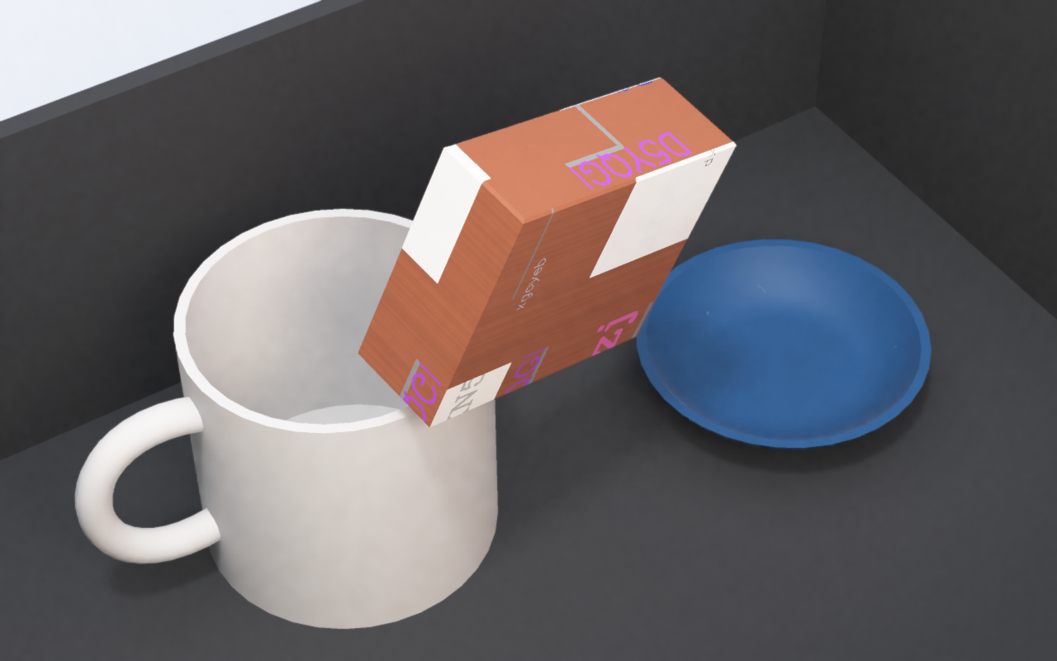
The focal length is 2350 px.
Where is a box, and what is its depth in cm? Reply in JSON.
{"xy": [542, 246], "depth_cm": 56.5}
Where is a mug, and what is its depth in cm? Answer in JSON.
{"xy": [302, 486], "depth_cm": 62.0}
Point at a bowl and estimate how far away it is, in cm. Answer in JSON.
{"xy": [784, 344], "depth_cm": 73.4}
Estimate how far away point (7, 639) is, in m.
0.66
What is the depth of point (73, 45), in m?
0.86
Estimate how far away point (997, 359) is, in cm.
73.5
